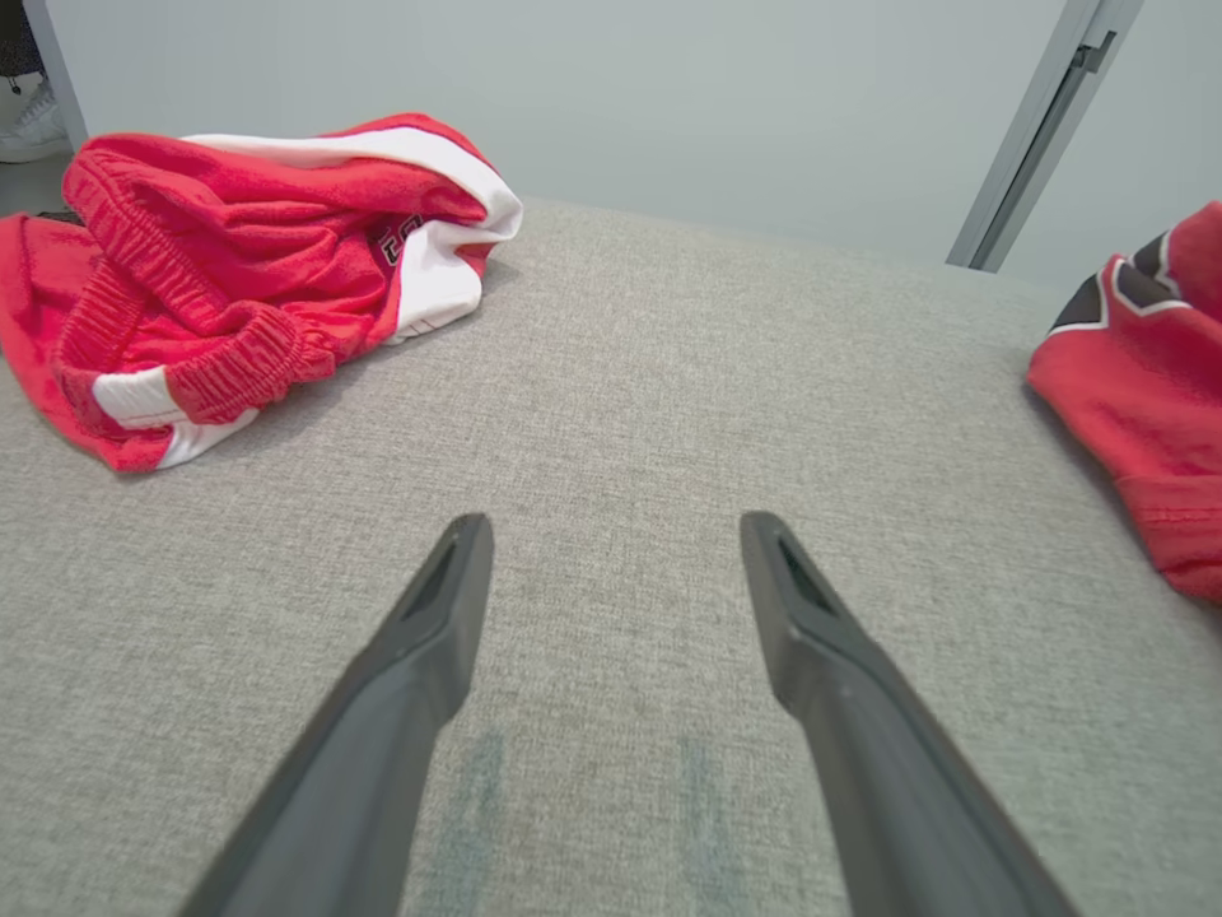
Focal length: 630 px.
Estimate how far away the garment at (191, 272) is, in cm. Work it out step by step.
Real size ≈ 17.3 cm
Edges: (11, 367), (457, 133)
Size in pixels = √((457 - 11)² + (367 - 133)²) = 504 px
Distance from the camera = focal length · real size / size in pixels = 630 · 17.3 / 504 = 21.6 cm
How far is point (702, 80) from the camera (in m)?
0.597
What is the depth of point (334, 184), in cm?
22.3
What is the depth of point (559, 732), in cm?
14.7
